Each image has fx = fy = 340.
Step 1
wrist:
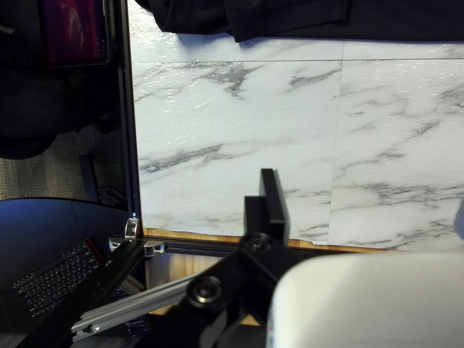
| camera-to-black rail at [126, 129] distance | 21.4 in |
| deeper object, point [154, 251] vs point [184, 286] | point [154, 251] |
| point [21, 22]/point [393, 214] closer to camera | point [393, 214] |
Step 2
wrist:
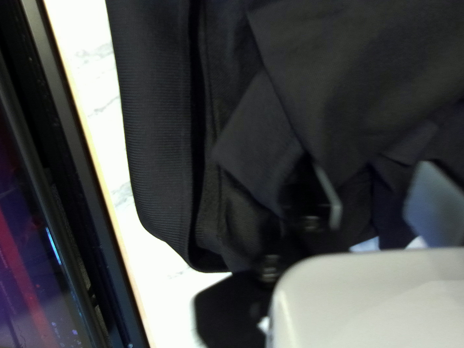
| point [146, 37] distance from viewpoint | 5.7 in |
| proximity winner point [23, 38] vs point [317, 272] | point [317, 272] |
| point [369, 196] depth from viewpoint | 7.9 in |
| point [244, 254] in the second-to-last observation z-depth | 4.0 in |
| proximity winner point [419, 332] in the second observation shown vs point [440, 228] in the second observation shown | point [419, 332] in the second observation shown |
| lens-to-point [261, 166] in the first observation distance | 20.5 in |
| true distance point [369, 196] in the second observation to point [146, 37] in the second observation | 5.8 in |
